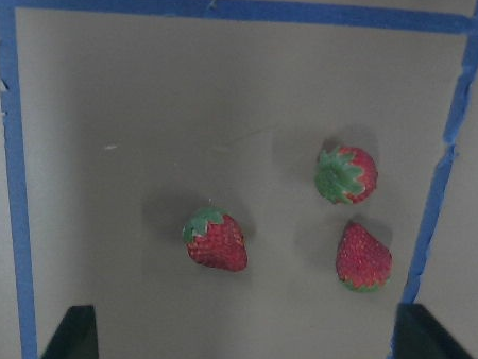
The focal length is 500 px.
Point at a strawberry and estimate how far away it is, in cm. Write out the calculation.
Pixel: (212, 236)
Opposite edges: (205, 207), (220, 268)
Apparent size = √((220 - 205)² + (268 - 207)²) = 63 px
Real size ≈ 3.4 cm
Depth = focal length · real size / apparent size = 500 · 3.4 / 63 = 27.0 cm
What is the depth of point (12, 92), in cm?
25.1
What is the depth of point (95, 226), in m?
0.283
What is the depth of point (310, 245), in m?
0.297
